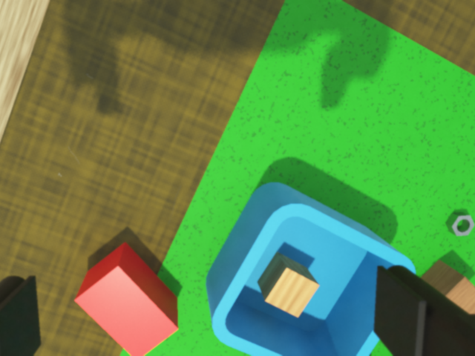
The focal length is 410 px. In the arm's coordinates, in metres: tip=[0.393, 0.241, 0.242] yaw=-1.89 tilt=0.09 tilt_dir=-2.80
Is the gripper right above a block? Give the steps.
Block: at (129, 301)
Spot straight below the gripper: (190, 184)
Offset right in the image ≈ -0.042 m
Offset up in the image ≈ -0.065 m
Image right, in the arm's axes = (cos(yaw), sin(yaw)) = (cos(-1.89), sin(-1.89)) = (-0.314, -0.949)
Image up, in the arm's axes = (-sin(yaw), cos(yaw)) = (0.949, -0.314)
Move = offset right × image right + offset up × image up = -0.042 × (-0.314, -0.949) + (-0.065) × (0.949, -0.314) = (-0.048, 0.060) m
Goal = tip + move = (0.393, 0.241) + (-0.048, 0.060) = (0.345, 0.301) m
Length of the move = √((-0.048)² + 0.060²) = 0.077 m
Lined up (within 0.02 m)? 0.077 ≥ 0.02, so no
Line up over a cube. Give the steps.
Cube: at (455, 287)
Spot straight below the gripper: (190, 184)
Offset right in the image ≈ 0.189 m
Offset up in the image ≈ -0.074 m
Image right, in the arm's axes = (cos(yaw), sin(yaw)) = (cos(-1.89), sin(-1.89)) = (-0.314, -0.949)
Image up, in the arm's axes = (-sin(yaw), cos(yaw)) = (0.949, -0.314)
Move = offset right × image right + offset up × image up = 0.189 × (-0.314, -0.949) + (-0.074) × (0.949, -0.314) = (-0.130, -0.156) m
Goal = tip + move = (0.393, 0.241) + (-0.130, -0.156) = (0.263, 0.085) m
Length of the move = √((-0.130)² + (-0.156)²) = 0.203 m
Lined up to begin with (within 0.02 m)? 0.203 ≥ 0.02, so no
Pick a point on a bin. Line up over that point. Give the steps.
Bin: at (317, 250)
Spot straight below the gripper: (190, 184)
Offset right in the image ≈ 0.094 m
Offset up in the image ≈ -0.053 m
Image right, in the arm's axes = (cos(yaw), sin(yaw)) = (cos(-1.89), sin(-1.89)) = (-0.314, -0.949)
Image up, in the arm's axes = (-sin(yaw), cos(yaw)) = (0.949, -0.314)
Move = offset right × image right + offset up × image up = 0.094 × (-0.314, -0.949) + (-0.053) × (0.949, -0.314) = (-0.080, -0.073) m
Goal = tip + move = (0.393, 0.241) + (-0.080, -0.073) = (0.313, 0.168) m
Length of the move = √((-0.080)² + (-0.073)²) = 0.108 m
Lined up to begin with (within 0.02 m)? 0.108 ≥ 0.02, so no
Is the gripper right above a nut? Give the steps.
Nut: at (463, 227)
Spot straight below the gripper: (190, 184)
Offset right in the image ≈ 0.211 m
Offset up in the image ≈ -0.039 m
Image right, in the arm's axes = (cos(yaw), sin(yaw)) = (cos(-1.89), sin(-1.89)) = (-0.314, -0.949)
Image up, in the arm's axes = (-sin(yaw), cos(yaw)) = (0.949, -0.314)
Move = offset right × image right + offset up × image up = 0.211 × (-0.314, -0.949) + (-0.039) × (0.949, -0.314) = (-0.103, -0.188) m
Goal = tip + move = (0.393, 0.241) + (-0.103, -0.188) = (0.290, 0.053) m
Length of the move = √((-0.103)² + (-0.188)²) = 0.214 m
Lined up (within 0.02 m)? 0.214 ≥ 0.02, so no
